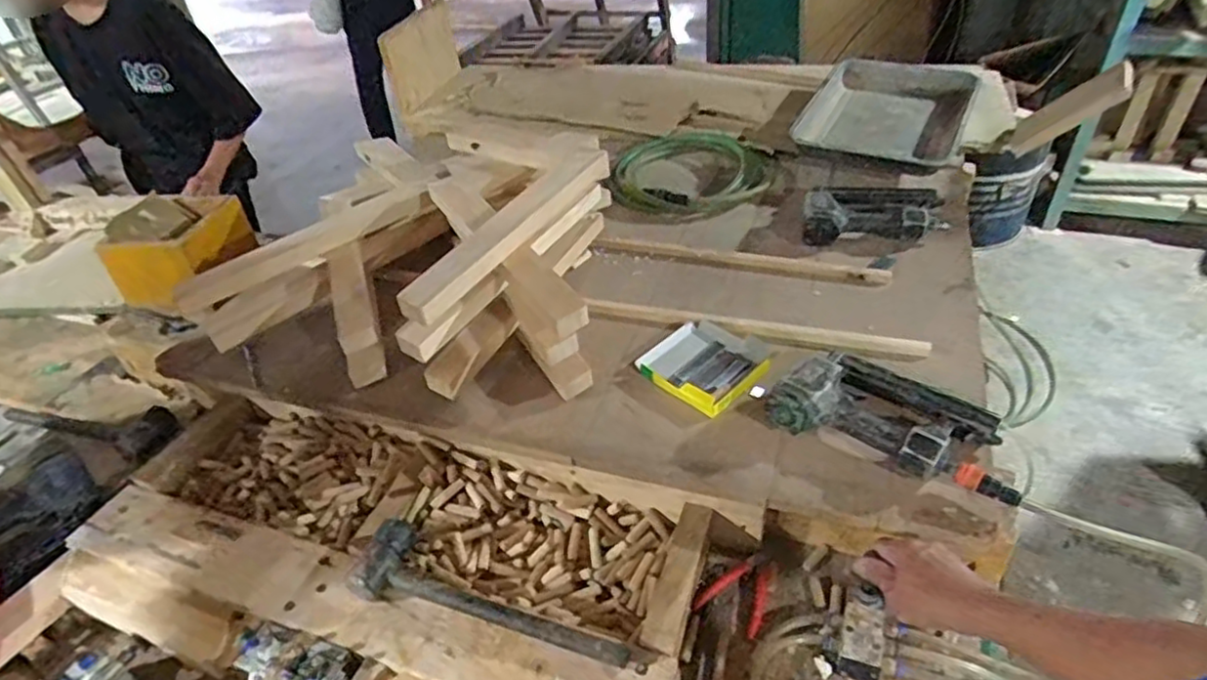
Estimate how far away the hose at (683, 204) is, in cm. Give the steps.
Edges: (610, 182), (766, 165)
Real size parallel to the image plane: about 31.4 cm
Size in the image = sqrt((766 - 610)^2 + (182 - 165)^2) = 157 px
Focal length: about 670 px
Distance from the camera = focal length * real size / size in the image = 670 * 31.4 / 157 = 134.0 cm
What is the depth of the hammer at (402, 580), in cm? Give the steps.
Edges: (353, 574), (636, 652)
Real size parallel to the image plane: about 32.2 cm
Size in the image = sqrt((636 - 353)^2 + (652 - 574)^2) = 294 px
Distance from the camera = focal length * real size / size in the image = 670 * 32.2 / 294 = 73.4 cm
